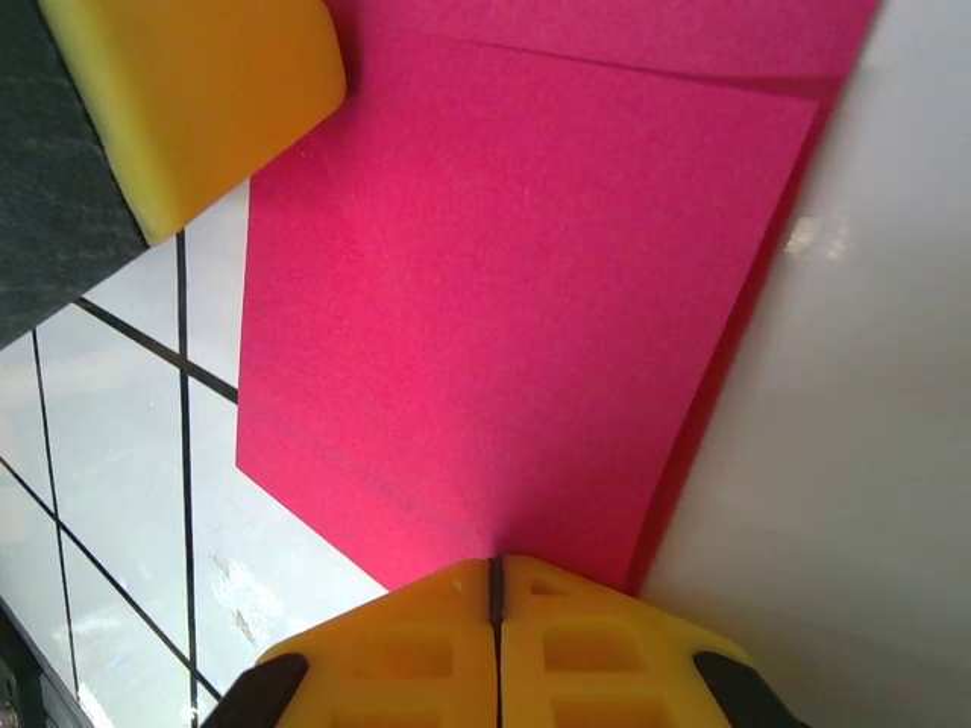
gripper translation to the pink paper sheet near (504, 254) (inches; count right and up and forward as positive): 0.0, 2.0, 0.5
